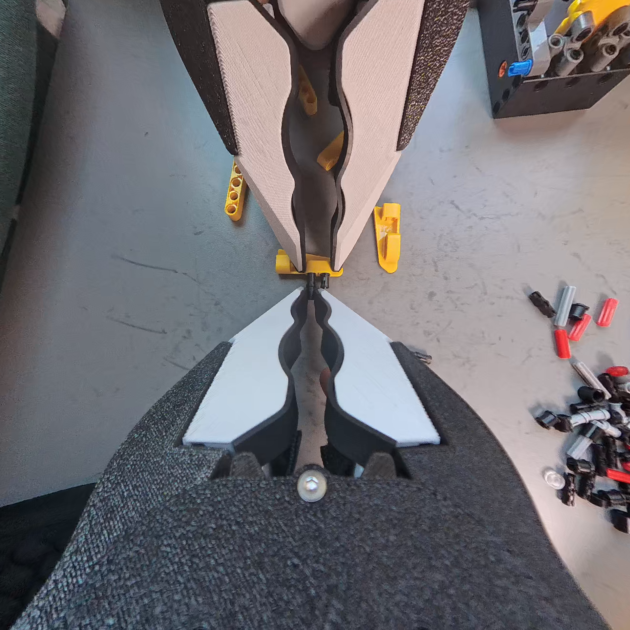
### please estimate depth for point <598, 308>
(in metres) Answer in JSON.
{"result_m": 0.150}

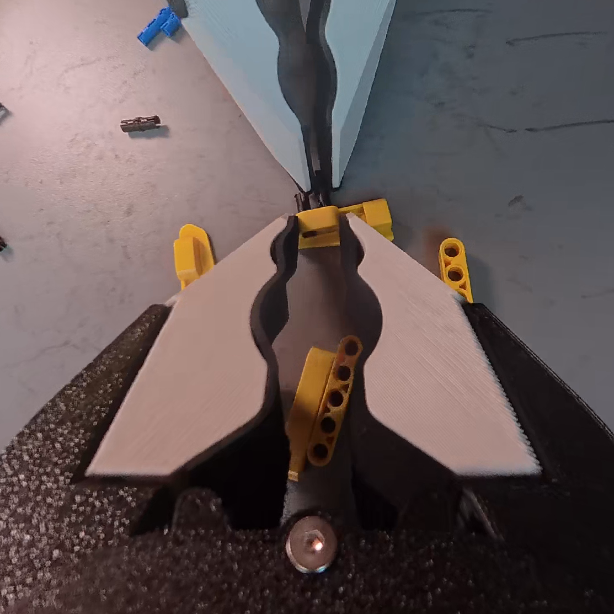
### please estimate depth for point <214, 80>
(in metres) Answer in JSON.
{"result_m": 0.178}

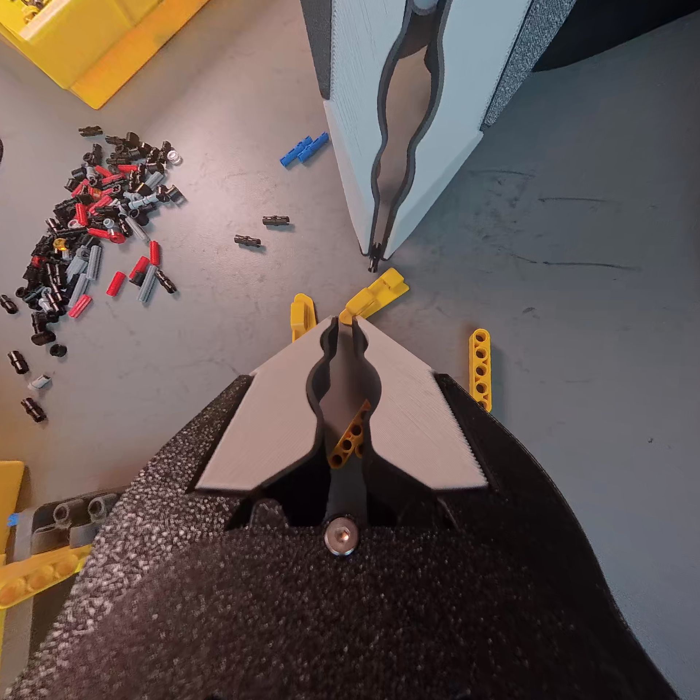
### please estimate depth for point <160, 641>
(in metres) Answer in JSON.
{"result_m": 0.041}

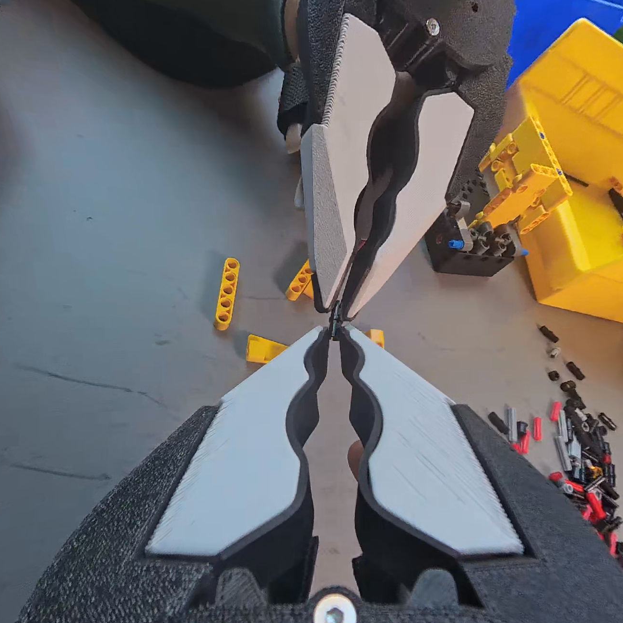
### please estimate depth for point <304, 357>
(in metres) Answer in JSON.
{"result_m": 0.113}

